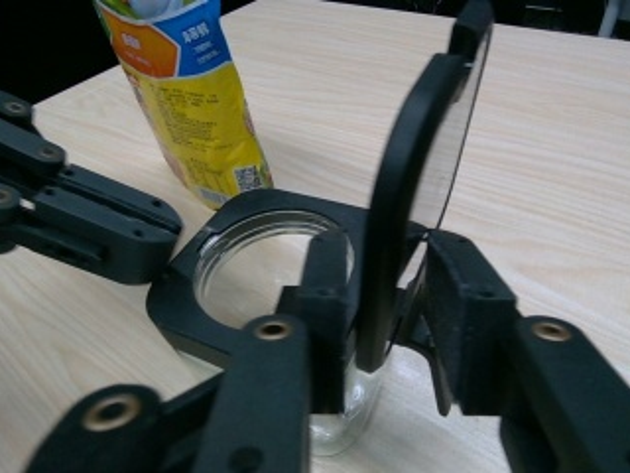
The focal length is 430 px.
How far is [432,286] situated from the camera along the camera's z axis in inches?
3.72

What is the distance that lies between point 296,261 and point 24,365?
0.155 metres

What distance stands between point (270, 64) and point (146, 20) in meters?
0.285

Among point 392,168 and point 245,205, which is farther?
point 245,205

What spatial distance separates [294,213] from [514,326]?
0.116 meters

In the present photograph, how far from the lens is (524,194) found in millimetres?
281

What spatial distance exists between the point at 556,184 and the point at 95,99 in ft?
1.472

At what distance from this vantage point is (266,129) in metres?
0.381

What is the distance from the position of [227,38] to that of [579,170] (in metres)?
0.444

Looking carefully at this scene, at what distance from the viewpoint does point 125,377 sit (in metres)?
0.225

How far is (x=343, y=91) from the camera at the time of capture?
41.4 centimetres

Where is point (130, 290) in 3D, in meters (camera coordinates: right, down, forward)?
(-0.110, 0.033, 0.267)

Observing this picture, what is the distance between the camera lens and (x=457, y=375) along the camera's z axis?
0.250ft

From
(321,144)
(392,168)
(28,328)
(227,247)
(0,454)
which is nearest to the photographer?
(392,168)

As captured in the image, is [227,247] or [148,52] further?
[148,52]

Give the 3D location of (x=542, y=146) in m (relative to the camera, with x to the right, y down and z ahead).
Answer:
(0.175, -0.069, 0.314)

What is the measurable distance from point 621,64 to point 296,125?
12.64 inches

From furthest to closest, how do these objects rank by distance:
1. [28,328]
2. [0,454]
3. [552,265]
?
[28,328] → [552,265] → [0,454]

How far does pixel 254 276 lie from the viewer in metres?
0.261

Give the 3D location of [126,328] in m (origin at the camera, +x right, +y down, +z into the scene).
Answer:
(-0.104, 0.051, 0.247)

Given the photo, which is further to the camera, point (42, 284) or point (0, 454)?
point (42, 284)

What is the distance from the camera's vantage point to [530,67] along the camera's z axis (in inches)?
15.94

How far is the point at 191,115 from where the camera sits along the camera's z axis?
240mm
